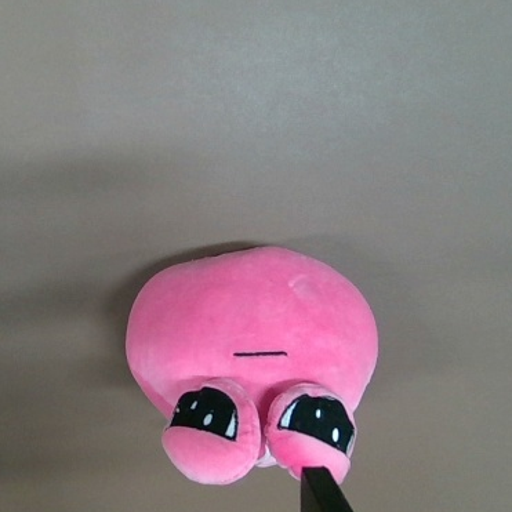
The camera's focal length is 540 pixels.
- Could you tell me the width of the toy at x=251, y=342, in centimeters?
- 17.8 cm.
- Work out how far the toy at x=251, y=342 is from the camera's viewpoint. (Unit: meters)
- 0.343 m.
